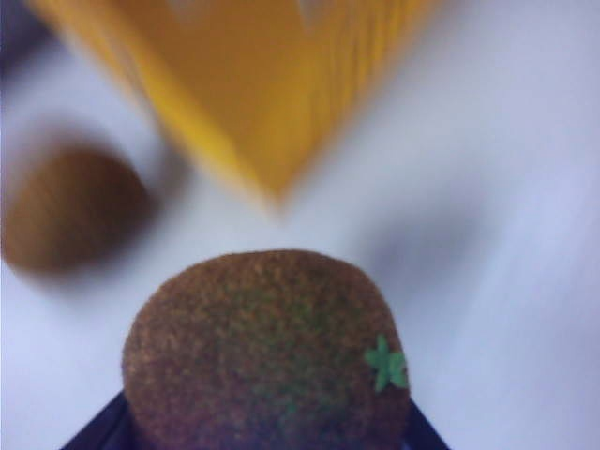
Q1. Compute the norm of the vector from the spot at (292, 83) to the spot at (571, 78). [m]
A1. 0.121 m

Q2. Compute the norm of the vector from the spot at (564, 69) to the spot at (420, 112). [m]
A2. 0.061 m

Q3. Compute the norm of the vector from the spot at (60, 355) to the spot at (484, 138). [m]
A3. 0.231 m

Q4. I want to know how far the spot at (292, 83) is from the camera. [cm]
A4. 15.4 cm

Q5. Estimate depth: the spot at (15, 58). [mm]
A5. 276 mm

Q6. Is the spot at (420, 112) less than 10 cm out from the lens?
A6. no

